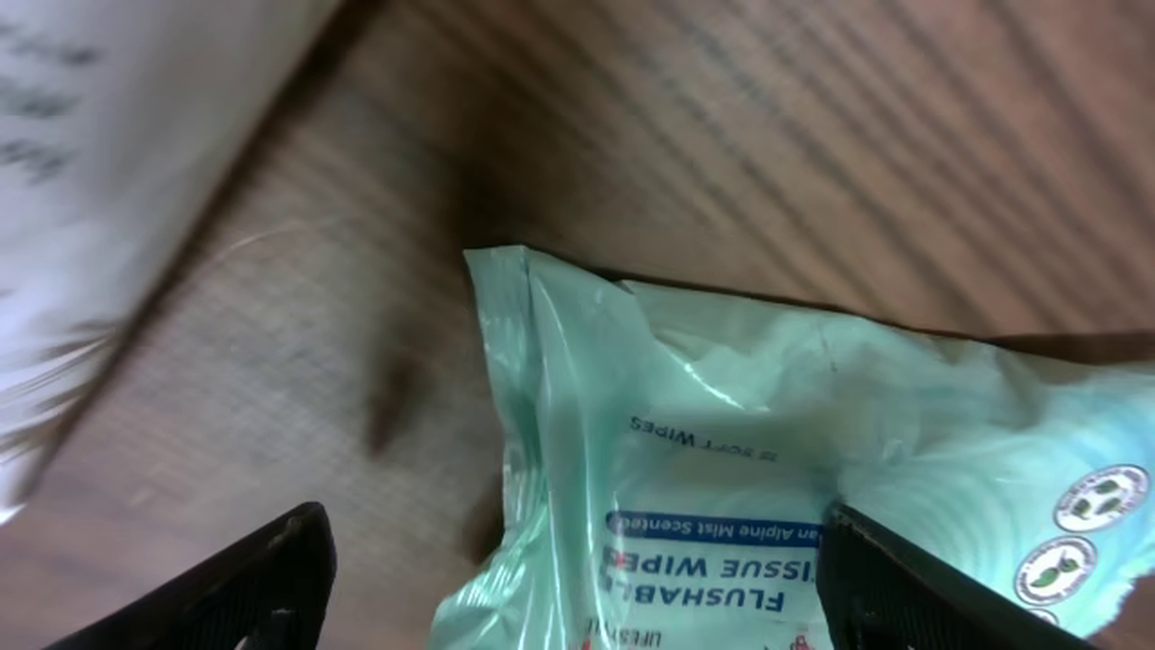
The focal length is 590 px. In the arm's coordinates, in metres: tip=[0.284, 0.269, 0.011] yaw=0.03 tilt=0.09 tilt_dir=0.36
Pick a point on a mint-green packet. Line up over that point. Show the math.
Mint-green packet: at (708, 412)
Going straight down, the gripper lands at: (569, 523)
Error right in the picture: about 0.023 m
Error up in the picture: about 0.016 m
Picture right, in the arm's axes = (cos(yaw), sin(yaw)) = (cos(0.03), sin(0.03)) = (1.000, 0.030)
Picture up, in the arm's axes = (-sin(yaw), cos(yaw)) = (-0.030, 1.000)
Move = error right * picture right + error up * picture up = 0.023 * (1.000, 0.030) + 0.016 * (-0.030, 1.000) = (0.023, 0.017) m
Target = tip + move = (0.284, 0.269) + (0.023, 0.017) = (0.307, 0.286) m
Length of the move = sqrt(0.023^2 + 0.017^2) = 0.029 m
Lined up already (within 0.02 m)? 0.029 >= 0.02, so no
